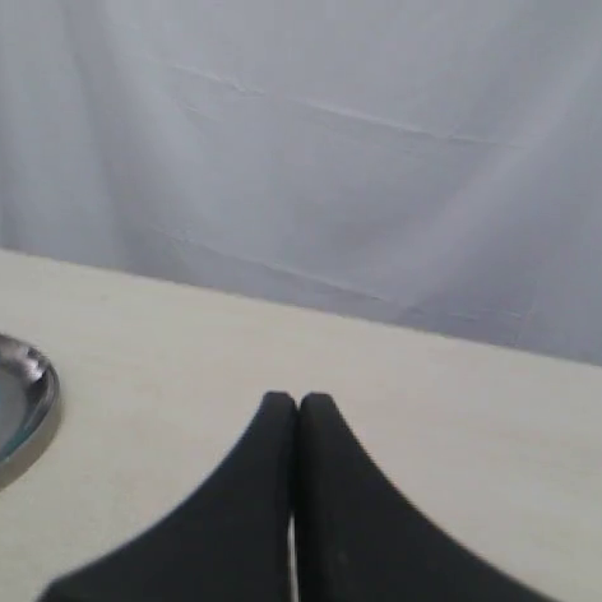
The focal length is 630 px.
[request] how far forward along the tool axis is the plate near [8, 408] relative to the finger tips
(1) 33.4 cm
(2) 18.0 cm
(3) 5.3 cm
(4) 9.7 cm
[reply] 1
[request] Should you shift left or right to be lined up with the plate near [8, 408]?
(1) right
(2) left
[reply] 2
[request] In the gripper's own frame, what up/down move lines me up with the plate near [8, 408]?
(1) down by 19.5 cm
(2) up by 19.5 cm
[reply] 1
